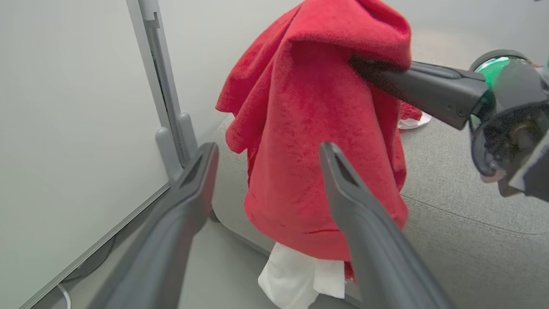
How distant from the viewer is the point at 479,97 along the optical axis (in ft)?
0.446

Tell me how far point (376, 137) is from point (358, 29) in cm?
6.4

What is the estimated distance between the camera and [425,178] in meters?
0.340

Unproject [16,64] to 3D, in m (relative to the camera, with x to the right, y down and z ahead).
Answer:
(-0.390, -0.135, 0.380)

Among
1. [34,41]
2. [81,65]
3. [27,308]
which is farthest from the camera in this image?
[27,308]

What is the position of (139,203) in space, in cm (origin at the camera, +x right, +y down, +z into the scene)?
(-33.7, 12.2, 67.9)

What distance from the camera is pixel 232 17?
30.29 inches

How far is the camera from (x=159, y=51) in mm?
598

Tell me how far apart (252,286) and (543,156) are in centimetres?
58.4

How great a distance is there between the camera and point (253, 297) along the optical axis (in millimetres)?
578

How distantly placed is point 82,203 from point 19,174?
13.7cm

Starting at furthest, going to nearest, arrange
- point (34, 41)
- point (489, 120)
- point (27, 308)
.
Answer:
point (27, 308) > point (34, 41) > point (489, 120)

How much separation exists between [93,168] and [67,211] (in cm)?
9.2

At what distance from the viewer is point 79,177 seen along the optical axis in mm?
521

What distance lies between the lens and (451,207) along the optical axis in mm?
317

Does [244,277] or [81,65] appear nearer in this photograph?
[81,65]

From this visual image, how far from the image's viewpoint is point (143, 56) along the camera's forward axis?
1.848 ft

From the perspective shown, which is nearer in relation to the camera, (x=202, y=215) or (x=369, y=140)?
(x=202, y=215)

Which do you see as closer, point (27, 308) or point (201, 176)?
point (201, 176)

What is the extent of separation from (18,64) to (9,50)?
0.87 inches

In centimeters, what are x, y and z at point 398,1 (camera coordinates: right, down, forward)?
(56.1, -69.0, 113.7)

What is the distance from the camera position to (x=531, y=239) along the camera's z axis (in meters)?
0.286

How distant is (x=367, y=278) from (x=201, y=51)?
745 millimetres
